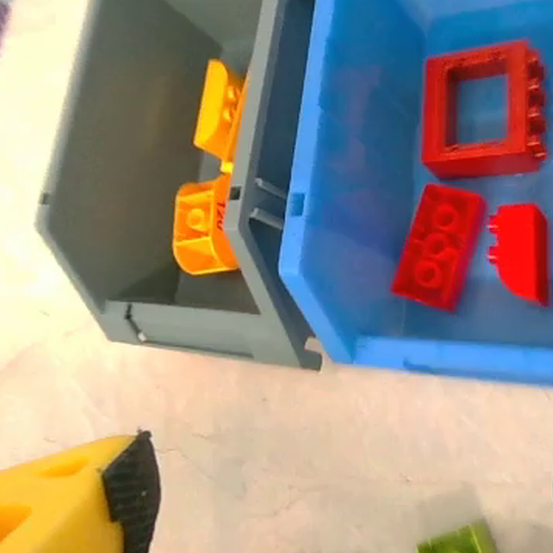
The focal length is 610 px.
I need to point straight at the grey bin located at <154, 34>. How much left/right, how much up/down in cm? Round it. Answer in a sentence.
In the plane at right angles to the fingers, the tool must move to align with the grey bin located at <154, 34> by 13 centimetres to the left and 1 centimetre up.
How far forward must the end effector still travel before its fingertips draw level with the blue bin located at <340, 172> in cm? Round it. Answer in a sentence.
Measured along the approach axis, the fingertips are short of the blue bin located at <340, 172> by 21 centimetres.
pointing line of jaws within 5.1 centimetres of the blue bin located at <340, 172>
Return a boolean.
true
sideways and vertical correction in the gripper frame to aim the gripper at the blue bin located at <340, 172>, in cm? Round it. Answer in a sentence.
To line the gripper up with the blue bin located at <340, 172> in its own frame, it should move 1 centimetre to the left and 3 centimetres down.
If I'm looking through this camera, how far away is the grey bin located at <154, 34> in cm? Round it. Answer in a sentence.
The camera sees the grey bin located at <154, 34> at a depth of 41 centimetres.
